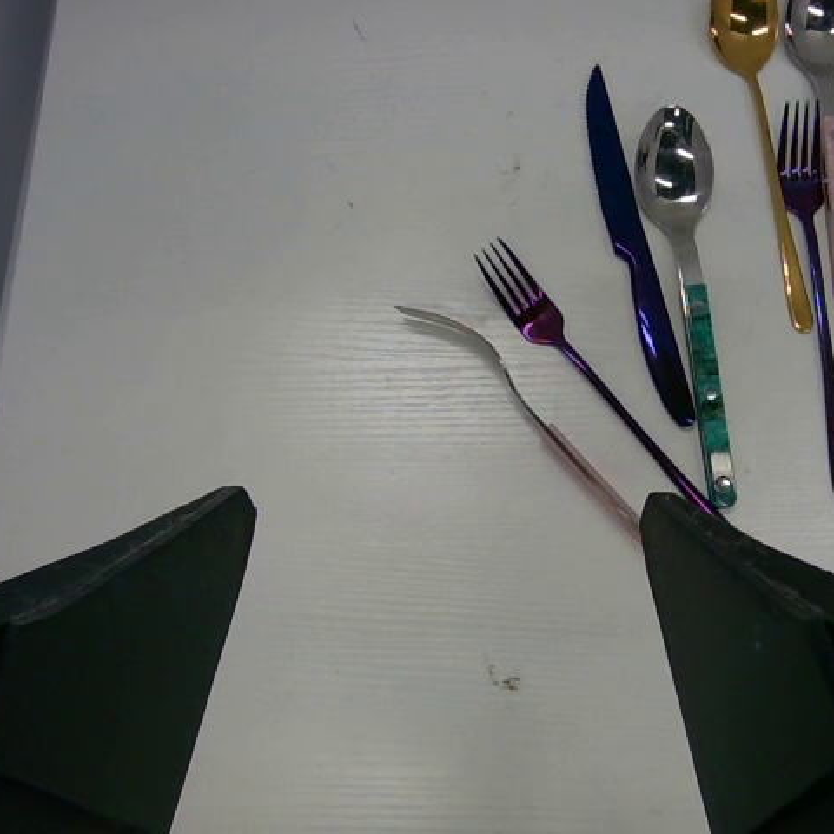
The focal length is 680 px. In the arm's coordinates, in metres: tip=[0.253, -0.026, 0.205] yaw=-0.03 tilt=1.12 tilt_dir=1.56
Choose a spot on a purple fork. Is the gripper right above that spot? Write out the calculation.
Purple fork: at (800, 157)
Spot straight below the gripper: (475, 553)
Error right in the image ≈ 0.176 m
Error up in the image ≈ 0.212 m
Image right, in the arm's axes = (cos(yaw), sin(yaw)) = (cos(-0.03), sin(-0.03)) = (1.000, -0.030)
Image up, in the arm's axes = (-sin(yaw), cos(yaw)) = (0.030, 1.000)
Move = error right × image right + error up × image up = 0.176 × (1.000, -0.030) + 0.212 × (0.030, 1.000) = (0.182, 0.207) m
New position = tip + move = (0.253, -0.026) + (0.182, 0.207) = (0.435, 0.181) m
Distance to move = √(0.182² + 0.207²) = 0.276 m
Lined up (within 0.02 m)? 0.276 ≥ 0.02, so no
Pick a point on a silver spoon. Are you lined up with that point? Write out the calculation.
Silver spoon: at (673, 155)
Spot straight below the gripper: (475, 553)
Error right in the image ≈ 0.102 m
Error up in the image ≈ 0.202 m
Image right, in the arm's axes = (cos(yaw), sin(yaw)) = (cos(-0.03), sin(-0.03)) = (1.000, -0.030)
Image up, in the arm's axes = (-sin(yaw), cos(yaw)) = (0.030, 1.000)
Move = error right × image right + error up × image up = 0.102 × (1.000, -0.030) + 0.202 × (0.030, 1.000) = (0.108, 0.199) m
New position = tip + move = (0.253, -0.026) + (0.108, 0.199) = (0.361, 0.173) m
Distance to move = √(0.108² + 0.199²) = 0.226 m
Lined up (within 0.02 m)? 0.226 ≥ 0.02, so no
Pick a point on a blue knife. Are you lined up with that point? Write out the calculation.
Blue knife: at (610, 169)
Spot straight below the gripper: (475, 553)
Error right in the image ≈ 0.073 m
Error up in the image ≈ 0.207 m
Image right, in the arm's axes = (cos(yaw), sin(yaw)) = (cos(-0.03), sin(-0.03)) = (1.000, -0.030)
Image up, in the arm's axes = (-sin(yaw), cos(yaw)) = (0.030, 1.000)
Move = error right × image right + error up × image up = 0.073 × (1.000, -0.030) + 0.207 × (0.030, 1.000) = (0.079, 0.205) m
New position = tip + move = (0.253, -0.026) + (0.079, 0.205) = (0.332, 0.179) m
Distance to move = √(0.079² + 0.205²) = 0.220 m
Lined up (within 0.02 m)? 0.220 ≥ 0.02, so no
